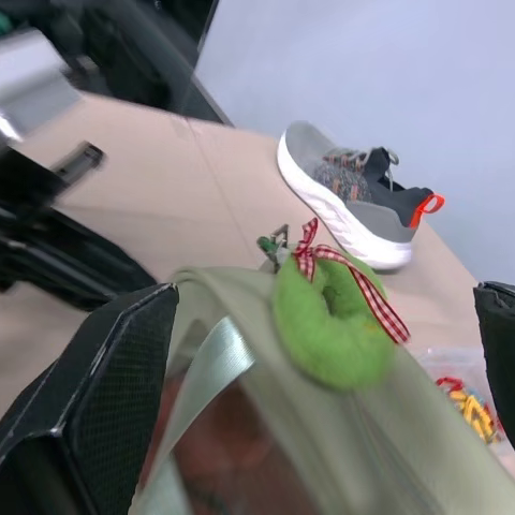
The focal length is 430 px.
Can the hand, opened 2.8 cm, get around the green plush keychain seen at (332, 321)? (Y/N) N
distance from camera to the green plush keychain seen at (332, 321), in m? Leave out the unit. 0.174
